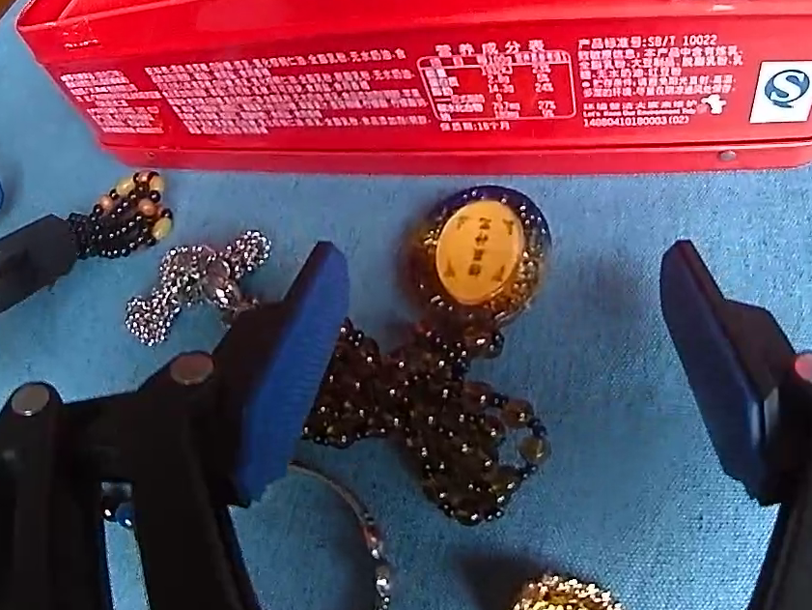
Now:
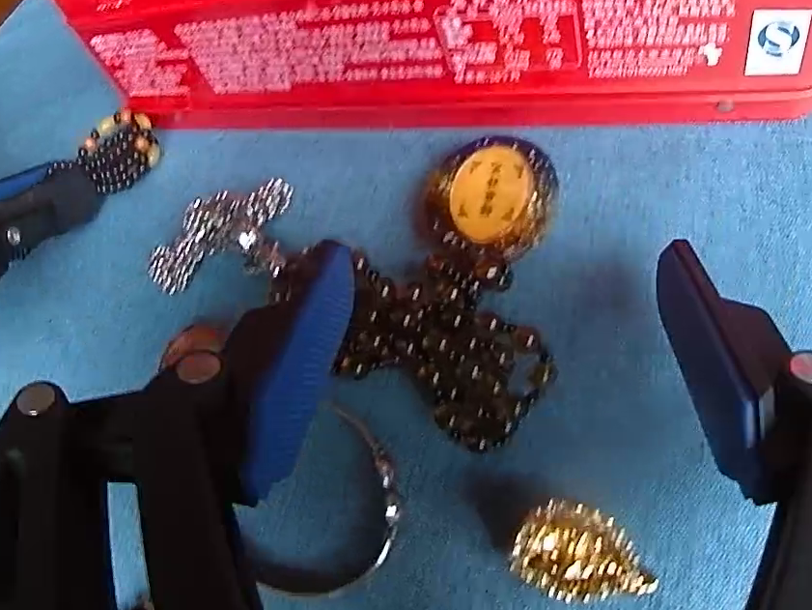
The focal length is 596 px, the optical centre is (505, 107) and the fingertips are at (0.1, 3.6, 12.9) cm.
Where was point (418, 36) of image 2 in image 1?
[400, 84]
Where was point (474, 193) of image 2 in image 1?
[462, 251]
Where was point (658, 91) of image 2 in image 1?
[657, 141]
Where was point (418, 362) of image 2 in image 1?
[405, 435]
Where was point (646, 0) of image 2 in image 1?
[647, 50]
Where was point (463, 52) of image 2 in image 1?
[449, 102]
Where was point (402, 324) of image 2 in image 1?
[387, 394]
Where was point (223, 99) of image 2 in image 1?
[198, 140]
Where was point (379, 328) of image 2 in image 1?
[364, 398]
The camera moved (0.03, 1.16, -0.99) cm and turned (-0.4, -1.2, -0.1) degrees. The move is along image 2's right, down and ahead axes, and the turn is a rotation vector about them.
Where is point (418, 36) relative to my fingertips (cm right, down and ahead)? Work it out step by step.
In image 1: (400, 84)
Lens distortion: small
Corrected for the turn = (400, 84) rotated by (0.4, 1.2, 0.1) degrees = (413, 80)
Shift in y = 80 - 36 = 44 px
Pixels from centre = 80 - 107 = -27 px
Depth = (focal length * move down - pixels from centre * move ahead) / shift = (596 * 1.16 - (-27) * (-0.99)) / 44 = (691.36 - 26.73) / 44 = 664.63 / 44 = 15.1 cm
Right of the camera = (x - centre x) * depth / focal length = (418 - 505) * 15.1 / 596 = -2.2 cm
Down from the camera = (y - centre y) * depth / focal length = (36 - 107) * 15.1 / 596 = -1.8 cm
From the fingertips = (right, down, depth) - fingertips = (-2.2, -1.8, 15.1) - (0.1, 3.6, 12.9) = (-2.3, -5.4, 2.2) cm
Between the fingers? no
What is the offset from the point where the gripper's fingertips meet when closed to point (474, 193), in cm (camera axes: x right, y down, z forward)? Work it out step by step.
In image 1: (462, 251)
Lens distortion: small
Corrected for the turn = (462, 251) rotated by (0.4, 1.2, 0.1) degrees = (474, 246)
Shift in y = 246 - 193 = 53 px
Pixels from centre = 246 - 107 = 139 px
Depth = (focal length * move down - pixels from centre * move ahead) / shift = (596 * 1.16 - 139 * (-0.99)) / 53 = (691.36 - (-137.61)) / 53 = 828.97 / 53 = 15.6 cm
Right of the camera = (x - centre x) * depth / focal length = (474 - 505) * 15.6 / 596 = -0.8 cm
Down from the camera = (y - centre y) * depth / focal length = (193 - 107) * 15.6 / 596 = 2.3 cm
From the fingertips = (right, down, depth) - fingertips = (-0.8, 2.3, 15.6) - (0.1, 3.6, 12.9) = (-0.9, -1.3, 2.7) cm
Between the fingers? no
